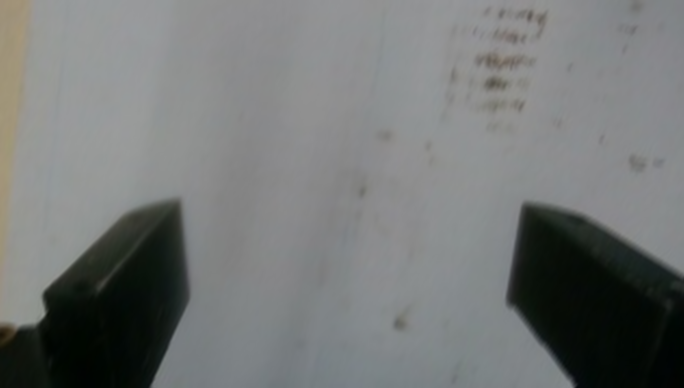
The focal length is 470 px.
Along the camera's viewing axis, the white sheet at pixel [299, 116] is 25.5 centimeters out.
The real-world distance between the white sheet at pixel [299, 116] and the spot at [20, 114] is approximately 16.9 centimeters.
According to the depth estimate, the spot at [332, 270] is 26.0 centimeters from the camera.
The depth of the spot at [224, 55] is 25.6 centimeters.
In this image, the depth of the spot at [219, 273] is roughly 26.4 centimeters.
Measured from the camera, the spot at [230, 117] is 25.8 centimeters away.
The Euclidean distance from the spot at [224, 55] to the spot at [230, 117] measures 3.4 centimeters.
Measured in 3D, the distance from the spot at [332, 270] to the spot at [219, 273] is 6.5 centimeters.
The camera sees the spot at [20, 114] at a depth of 26.7 centimeters.
